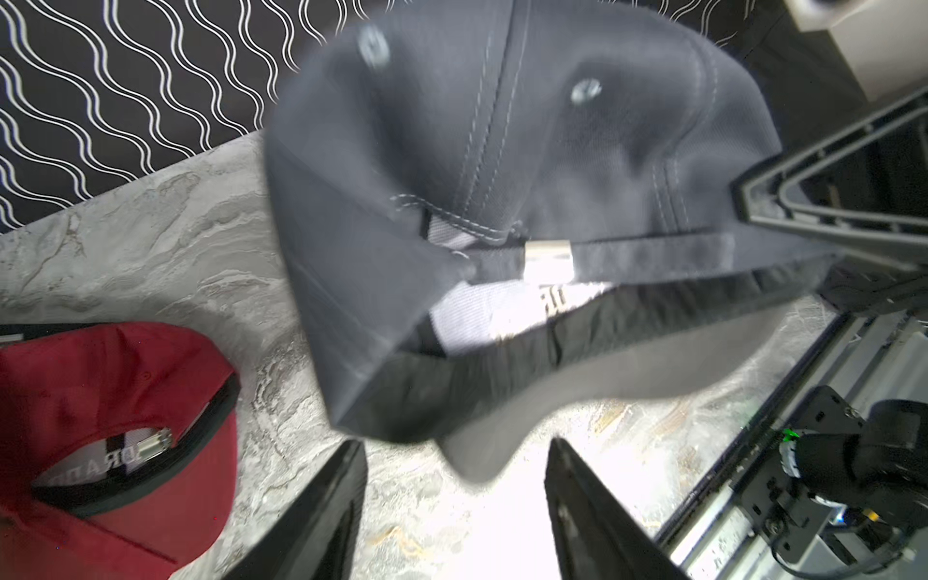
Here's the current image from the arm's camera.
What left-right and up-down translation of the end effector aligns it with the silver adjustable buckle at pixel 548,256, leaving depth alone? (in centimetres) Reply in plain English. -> For the TCP to aim directly at the silver adjustable buckle at pixel 548,256, the required in-plane correction is 4.0 cm to the right and 3.0 cm up.
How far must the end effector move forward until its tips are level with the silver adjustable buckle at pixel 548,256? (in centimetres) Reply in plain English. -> Looking down the gripper's axis, the fingertips are behind the silver adjustable buckle at pixel 548,256 by 6.8 cm.
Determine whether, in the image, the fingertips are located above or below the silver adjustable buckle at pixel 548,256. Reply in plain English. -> In the image, the fingertips are below the silver adjustable buckle at pixel 548,256.
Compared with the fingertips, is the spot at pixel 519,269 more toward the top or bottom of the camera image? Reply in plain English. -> The spot at pixel 519,269 is closer to the top edge than the fingertips.
